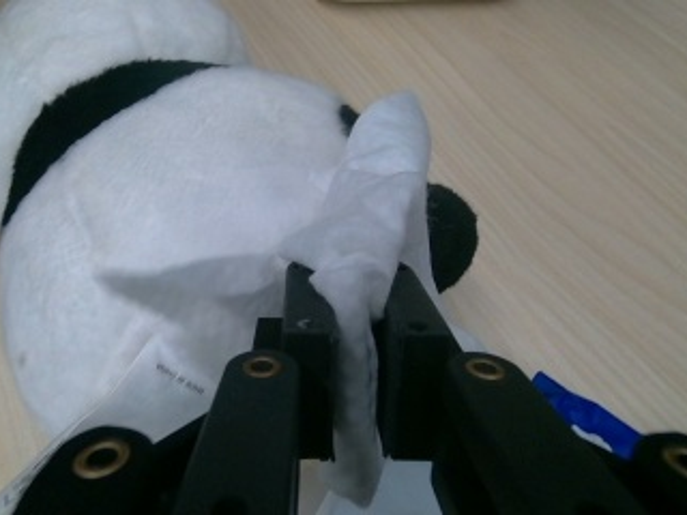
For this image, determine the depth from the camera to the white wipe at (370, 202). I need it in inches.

~4 inches

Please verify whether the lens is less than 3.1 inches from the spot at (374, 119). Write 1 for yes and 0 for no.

0

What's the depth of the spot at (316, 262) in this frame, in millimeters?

~94 millimeters

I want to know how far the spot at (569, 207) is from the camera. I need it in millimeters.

~284 millimeters

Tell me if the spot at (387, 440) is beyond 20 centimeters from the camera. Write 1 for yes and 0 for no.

0

